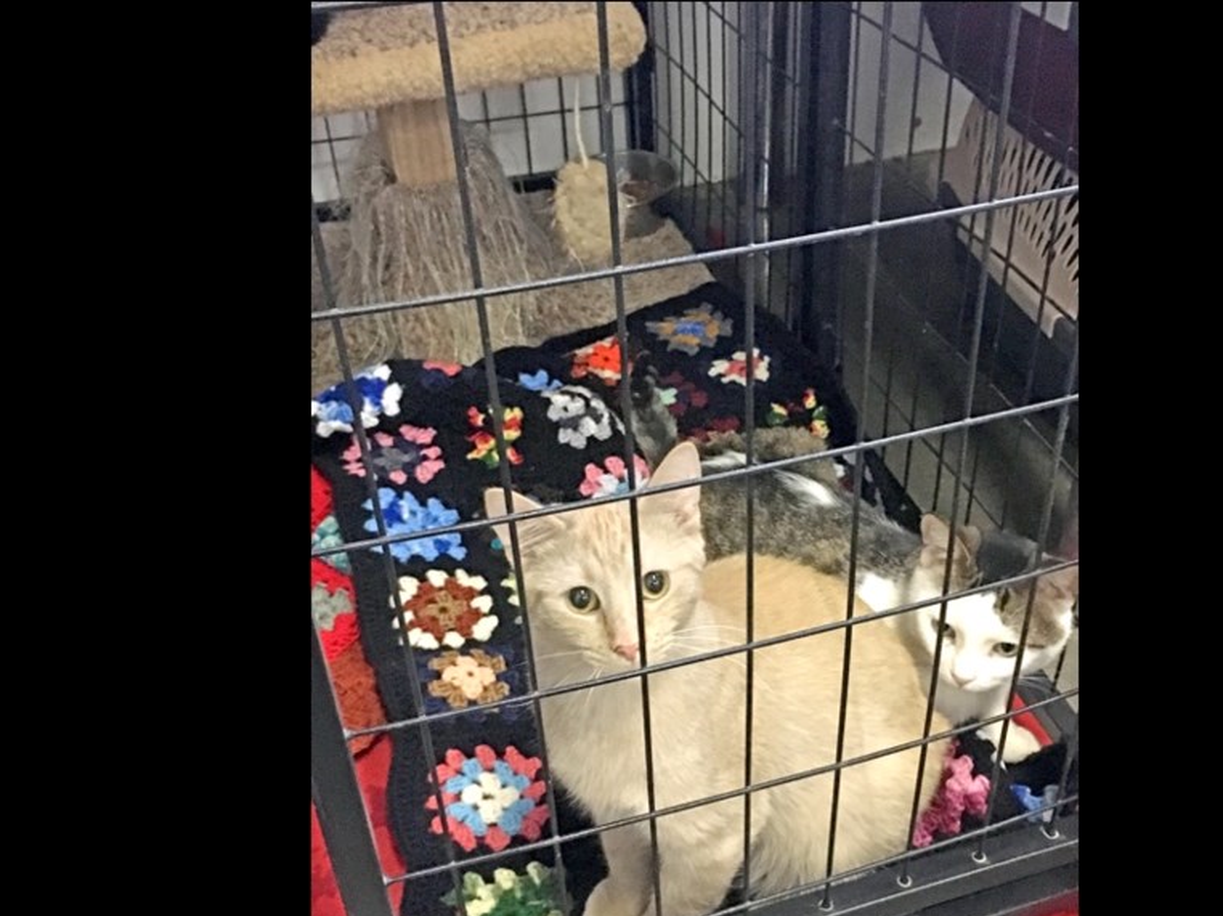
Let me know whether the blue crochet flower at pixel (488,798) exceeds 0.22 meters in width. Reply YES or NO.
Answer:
NO
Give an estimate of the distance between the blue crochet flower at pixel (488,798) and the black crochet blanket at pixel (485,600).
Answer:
approx. 0.2 meters
